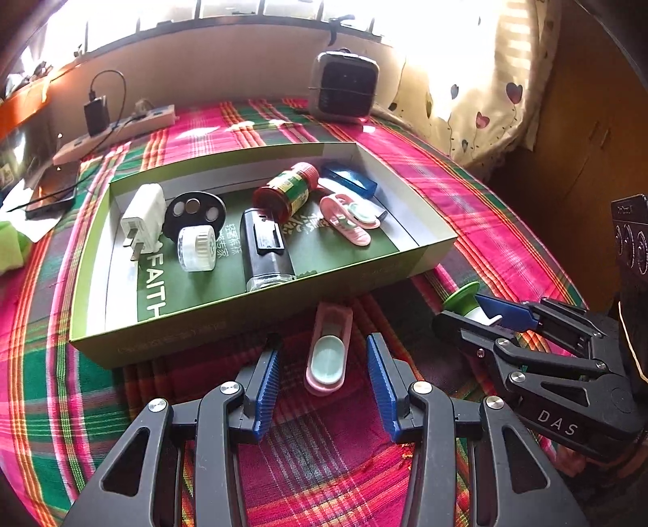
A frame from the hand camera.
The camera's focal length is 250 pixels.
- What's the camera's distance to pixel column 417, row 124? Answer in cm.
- 54.8 centimeters.
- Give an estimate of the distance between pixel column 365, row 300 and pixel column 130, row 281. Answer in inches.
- 6.2 inches.
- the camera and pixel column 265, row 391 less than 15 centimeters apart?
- Yep.
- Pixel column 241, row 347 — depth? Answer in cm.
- 12.4 centimeters.
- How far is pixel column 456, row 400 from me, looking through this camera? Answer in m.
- 0.071 meters.
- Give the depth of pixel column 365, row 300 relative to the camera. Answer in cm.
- 15.7 centimeters.
